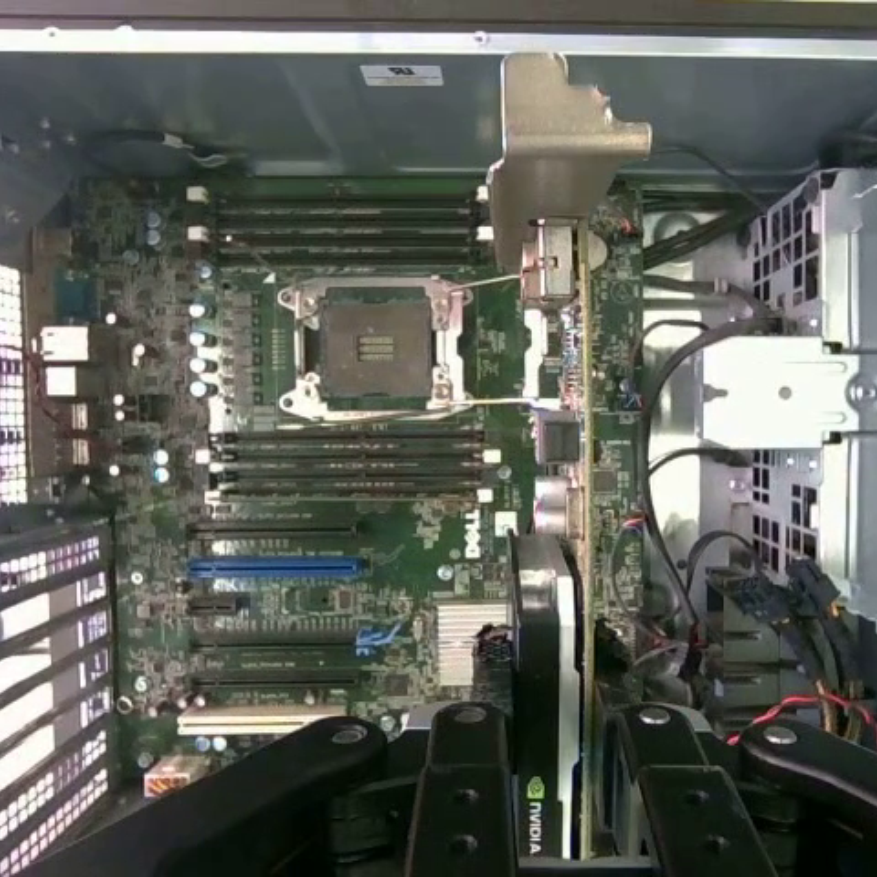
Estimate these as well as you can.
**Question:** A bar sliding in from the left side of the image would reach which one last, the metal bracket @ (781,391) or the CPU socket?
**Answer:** the metal bracket

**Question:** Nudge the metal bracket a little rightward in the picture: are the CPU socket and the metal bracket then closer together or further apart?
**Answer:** further apart

